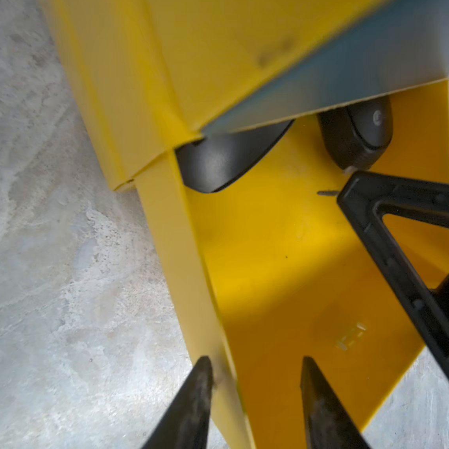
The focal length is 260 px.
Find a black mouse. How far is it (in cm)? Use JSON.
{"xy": [358, 125], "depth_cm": 17.8}
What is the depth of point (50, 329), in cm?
16.5
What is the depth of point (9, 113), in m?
0.153
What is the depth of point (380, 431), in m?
0.368
